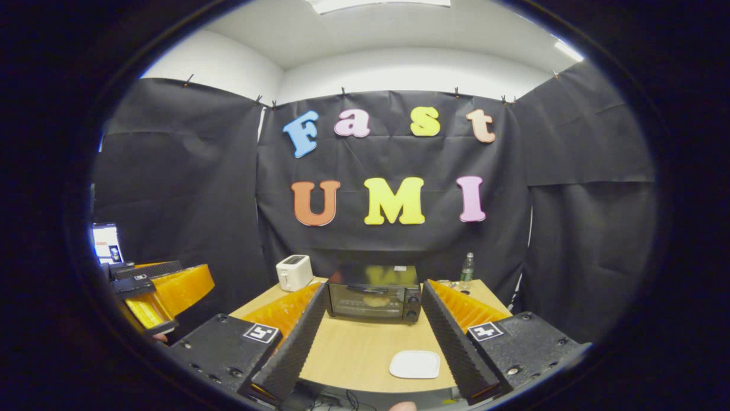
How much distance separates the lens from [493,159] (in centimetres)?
101.7

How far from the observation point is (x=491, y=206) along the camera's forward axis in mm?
1030

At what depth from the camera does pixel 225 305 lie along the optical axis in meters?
0.846

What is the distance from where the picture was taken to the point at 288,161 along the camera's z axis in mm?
1123

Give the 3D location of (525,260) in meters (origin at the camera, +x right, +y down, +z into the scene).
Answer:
(1.114, 0.417, 0.906)

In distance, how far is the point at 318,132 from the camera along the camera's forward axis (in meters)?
1.167

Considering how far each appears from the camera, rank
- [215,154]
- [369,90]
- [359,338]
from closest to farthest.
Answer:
[359,338] → [215,154] → [369,90]

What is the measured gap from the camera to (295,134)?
1.120m

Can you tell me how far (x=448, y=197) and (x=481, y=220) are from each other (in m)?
0.279

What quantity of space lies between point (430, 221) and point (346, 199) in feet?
1.771

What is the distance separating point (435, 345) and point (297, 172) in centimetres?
123.6

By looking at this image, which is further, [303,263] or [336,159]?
[336,159]

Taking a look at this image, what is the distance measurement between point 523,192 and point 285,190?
1.594 meters

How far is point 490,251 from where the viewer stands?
1.014 m

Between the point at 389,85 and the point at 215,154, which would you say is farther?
the point at 389,85

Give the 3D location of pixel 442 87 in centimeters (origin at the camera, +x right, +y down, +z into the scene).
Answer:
(61.2, -108.7, 115.7)

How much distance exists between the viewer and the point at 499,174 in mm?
1017

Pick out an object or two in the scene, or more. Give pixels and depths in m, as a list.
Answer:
- pale wooden table (358, 350): 0.434 m
